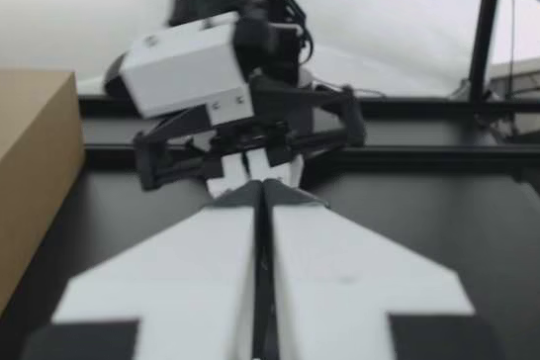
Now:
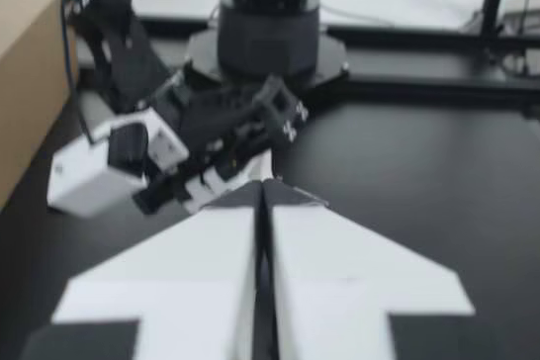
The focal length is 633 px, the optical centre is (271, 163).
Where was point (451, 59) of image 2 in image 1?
[442, 127]
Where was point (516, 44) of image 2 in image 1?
[503, 108]
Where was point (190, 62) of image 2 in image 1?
[192, 141]
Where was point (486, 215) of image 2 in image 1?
[483, 278]
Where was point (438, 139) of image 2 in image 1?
[433, 206]
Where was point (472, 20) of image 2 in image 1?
[460, 88]
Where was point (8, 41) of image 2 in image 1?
[20, 131]
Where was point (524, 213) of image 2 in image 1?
[520, 275]
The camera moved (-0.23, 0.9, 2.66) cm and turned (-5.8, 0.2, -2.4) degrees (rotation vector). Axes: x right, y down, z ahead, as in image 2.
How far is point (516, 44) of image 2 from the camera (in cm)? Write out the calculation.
In image 1: (503, 108)
Lens distortion: small
Corrected for the turn = (503, 108) rotated by (5.8, -0.2, 2.4) degrees = (507, 53)
Shift in x = 507 - 516 = -9 px, too small to triangulate
Depth ≈ 88.7 cm
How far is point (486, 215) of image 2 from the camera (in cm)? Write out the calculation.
In image 1: (483, 278)
Lens distortion: small
Corrected for the turn = (483, 278) rotated by (5.8, -0.2, 2.4) degrees = (474, 221)
Shift in x = 474 - 486 = -12 px
Pixels from centre = 474 - 271 = 203 px
Depth = (focal length × move right - pixels from centre × move ahead) / shift = (633 × (-0.23) - 203 × 2.66) / (-12) = (-145.59 - 539.98) / (-12) = -685.57 / (-12) = 57.1 cm
